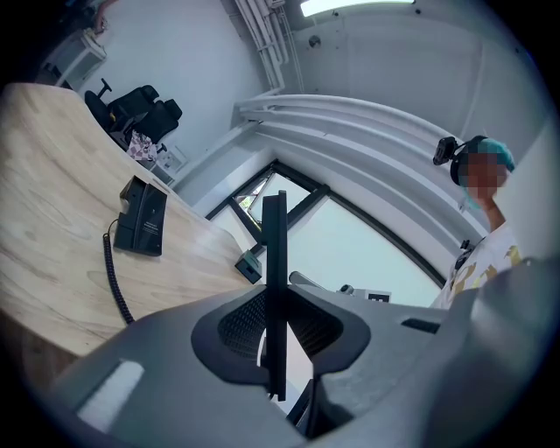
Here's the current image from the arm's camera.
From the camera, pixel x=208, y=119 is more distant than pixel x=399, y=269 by 894 mm.
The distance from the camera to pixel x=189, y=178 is 2046 mm.
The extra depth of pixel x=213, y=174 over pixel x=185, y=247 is 1357 mm.
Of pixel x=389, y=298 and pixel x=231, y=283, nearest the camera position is pixel x=389, y=298.
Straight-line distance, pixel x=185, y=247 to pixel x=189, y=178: 2222 mm.
